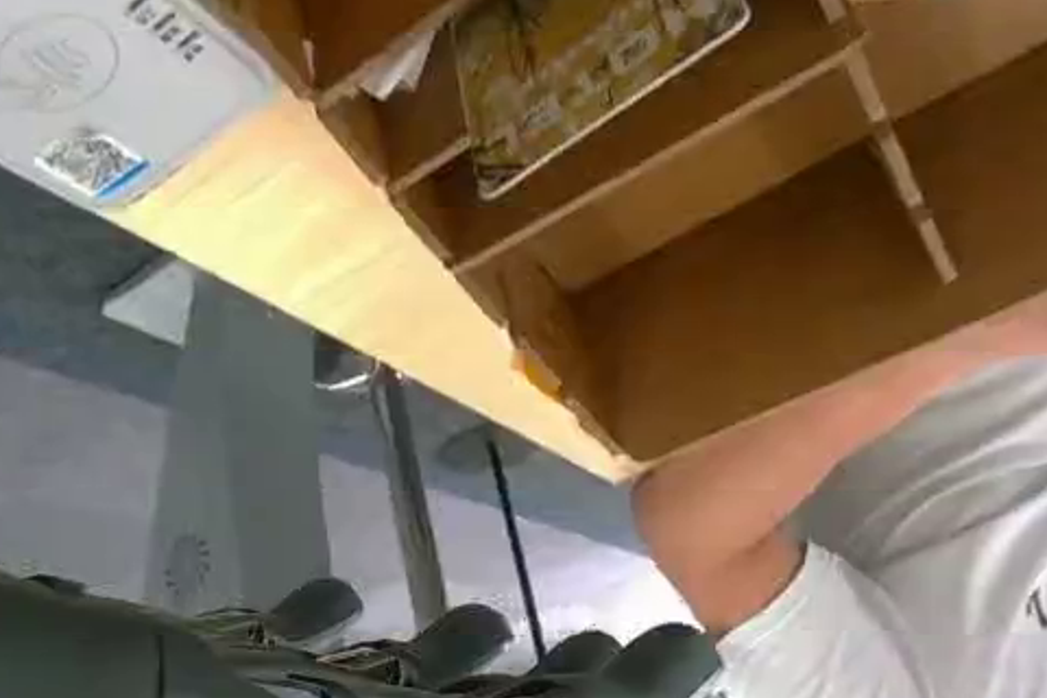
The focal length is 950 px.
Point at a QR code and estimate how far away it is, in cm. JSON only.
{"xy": [88, 158], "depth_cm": 26.8}
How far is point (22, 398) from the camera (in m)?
1.84
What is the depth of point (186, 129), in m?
0.27
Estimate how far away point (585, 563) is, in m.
3.71
